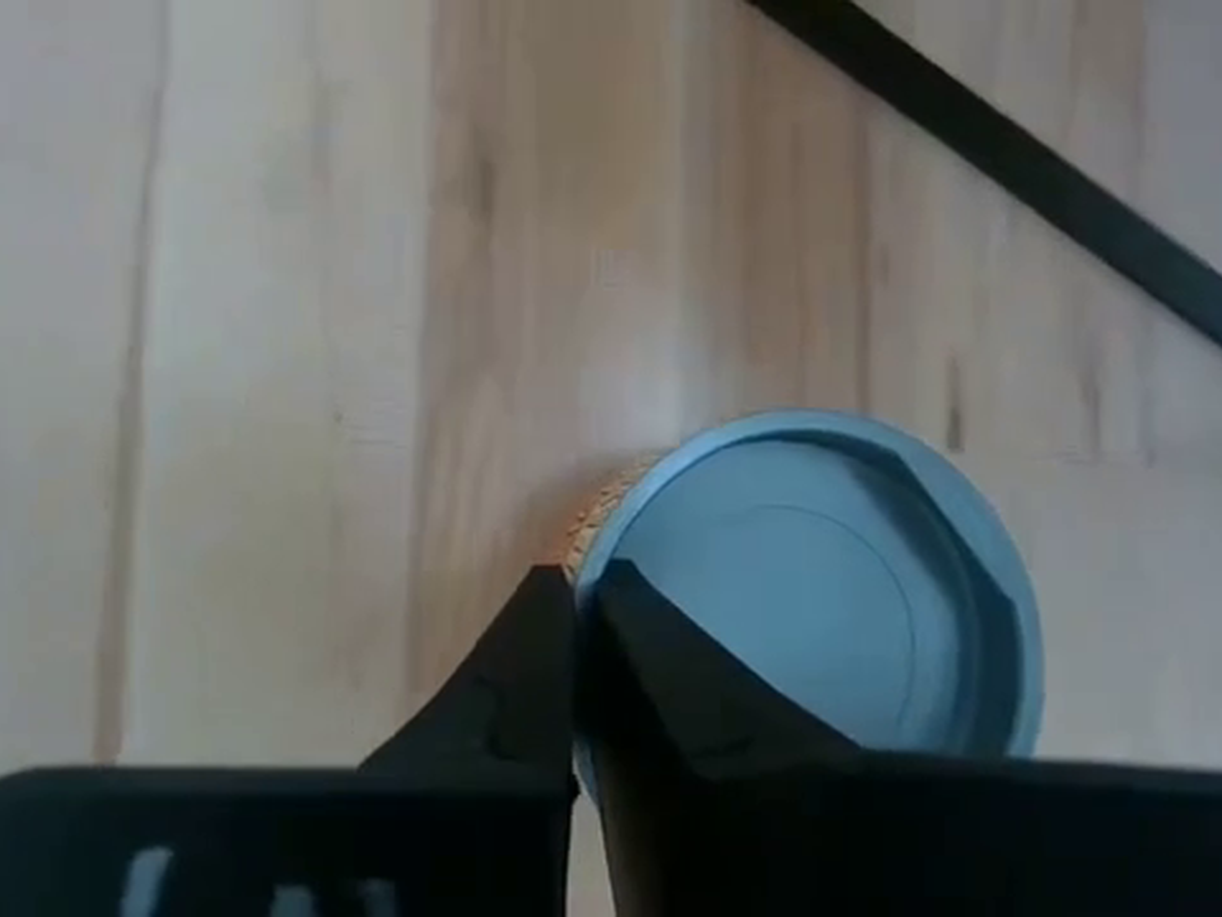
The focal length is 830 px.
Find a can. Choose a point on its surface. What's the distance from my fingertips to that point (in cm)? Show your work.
Where the fingertips would meet: at (572, 607), depth ≈ 10.9 cm
Can: at (810, 599), depth ≈ 11.7 cm
Ahead = object depth - fingertip depth = 11.7 - 10.9 = 0.8 cm
Right of the fingertips ≈ 3.4 cm
Down from the fingertips ≈ 0.0 cm
Straight-line distance = √(ahead² + right² + down²) = √(0.8² + 3.4² + 0.0²) = 3.5 cm
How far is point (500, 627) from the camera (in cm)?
8.5
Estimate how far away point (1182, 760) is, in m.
0.14
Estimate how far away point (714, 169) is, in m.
0.14
